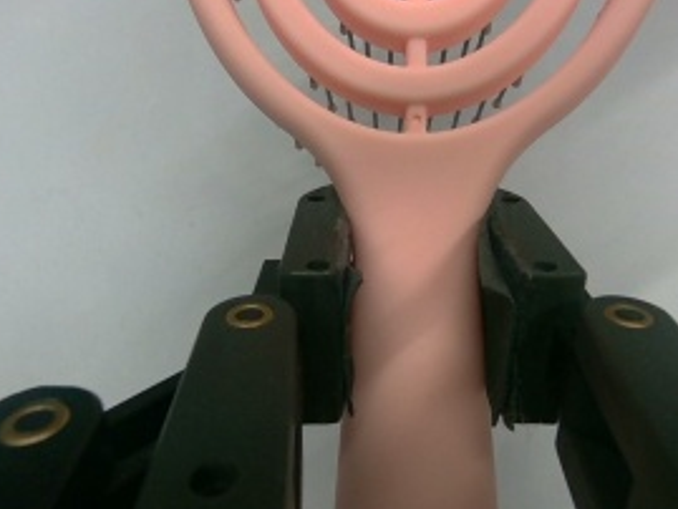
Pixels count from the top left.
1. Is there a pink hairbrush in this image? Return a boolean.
true
